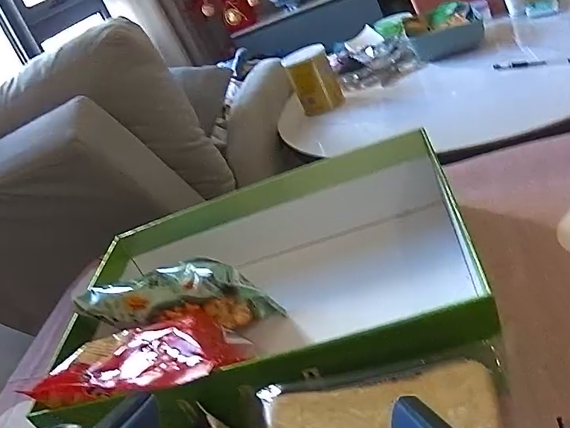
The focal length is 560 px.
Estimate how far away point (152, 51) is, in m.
0.666
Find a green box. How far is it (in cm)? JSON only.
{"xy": [358, 241], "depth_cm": 42.1}
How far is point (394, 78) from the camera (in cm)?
97.1
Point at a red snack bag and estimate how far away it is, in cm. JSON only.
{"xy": [184, 349], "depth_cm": 27.5}
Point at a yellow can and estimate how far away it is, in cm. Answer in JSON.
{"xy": [316, 86], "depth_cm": 95.7}
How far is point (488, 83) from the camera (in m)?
0.794
